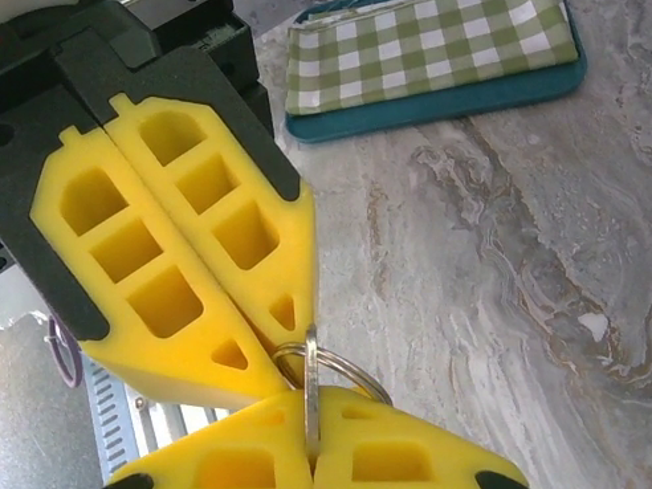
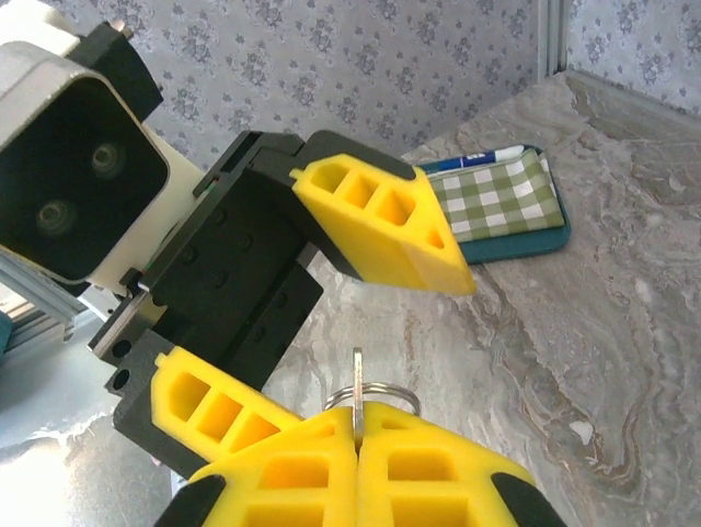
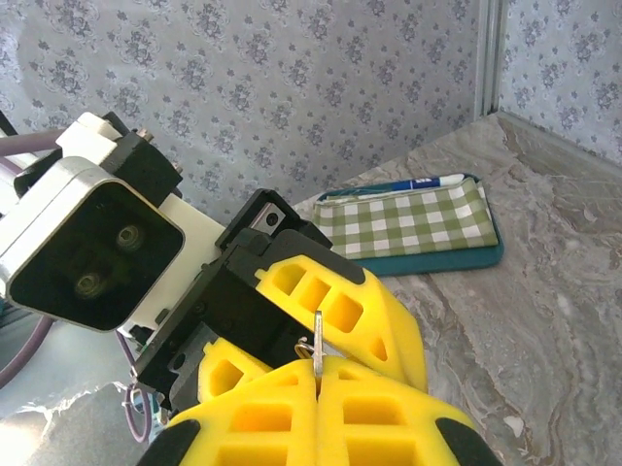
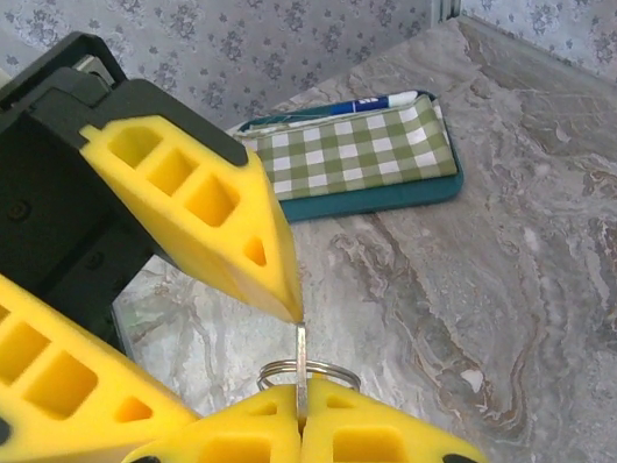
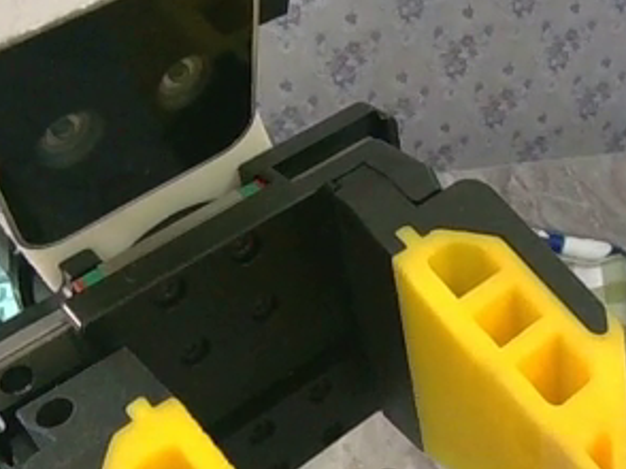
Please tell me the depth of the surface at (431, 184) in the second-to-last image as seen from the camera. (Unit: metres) 0.576 m
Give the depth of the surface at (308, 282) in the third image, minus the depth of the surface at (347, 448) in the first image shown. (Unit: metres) 0.056 m
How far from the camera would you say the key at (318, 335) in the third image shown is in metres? 0.087 m
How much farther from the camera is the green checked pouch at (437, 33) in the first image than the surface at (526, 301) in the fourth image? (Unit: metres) 0.103 m
